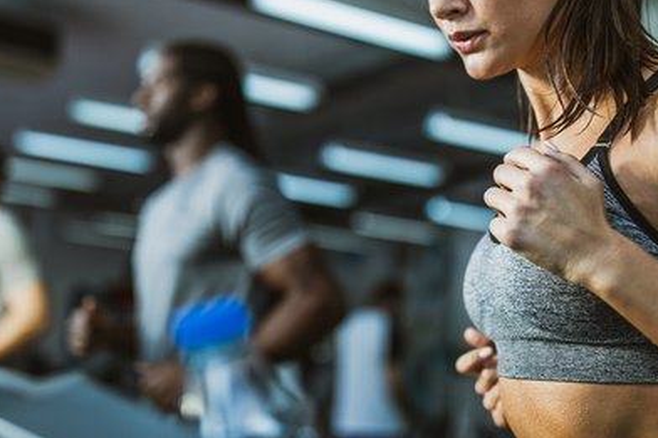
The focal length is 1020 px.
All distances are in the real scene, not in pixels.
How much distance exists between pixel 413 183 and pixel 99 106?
3940 mm

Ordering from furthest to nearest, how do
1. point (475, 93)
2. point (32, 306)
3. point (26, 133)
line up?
1. point (26, 133)
2. point (475, 93)
3. point (32, 306)

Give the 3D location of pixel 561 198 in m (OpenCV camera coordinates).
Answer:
(0.14, -0.01, 0.62)

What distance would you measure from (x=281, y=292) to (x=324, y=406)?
449 centimetres

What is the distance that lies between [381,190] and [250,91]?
5.35 m

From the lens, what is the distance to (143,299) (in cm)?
200

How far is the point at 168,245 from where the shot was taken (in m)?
1.98

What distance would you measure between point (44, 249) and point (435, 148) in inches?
297

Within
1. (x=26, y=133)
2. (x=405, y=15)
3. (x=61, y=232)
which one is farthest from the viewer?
(x=61, y=232)

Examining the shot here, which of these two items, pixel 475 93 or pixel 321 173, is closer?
pixel 475 93

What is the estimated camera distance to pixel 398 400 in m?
6.34

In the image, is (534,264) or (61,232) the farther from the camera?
(61,232)

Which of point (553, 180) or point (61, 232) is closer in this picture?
point (553, 180)

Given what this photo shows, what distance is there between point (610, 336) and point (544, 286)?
0.18 ft

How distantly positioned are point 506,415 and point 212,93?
154 centimetres

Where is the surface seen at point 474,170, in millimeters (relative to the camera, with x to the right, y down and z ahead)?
(1475, -496, 10395)

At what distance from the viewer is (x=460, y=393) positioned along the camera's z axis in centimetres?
884

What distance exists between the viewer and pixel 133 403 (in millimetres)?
386

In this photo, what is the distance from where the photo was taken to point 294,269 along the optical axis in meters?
1.98

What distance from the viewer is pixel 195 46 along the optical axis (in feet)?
7.38

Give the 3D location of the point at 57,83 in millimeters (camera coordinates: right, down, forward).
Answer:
(-2552, -1278, 9506)

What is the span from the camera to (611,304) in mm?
630

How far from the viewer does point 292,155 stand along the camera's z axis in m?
11.7
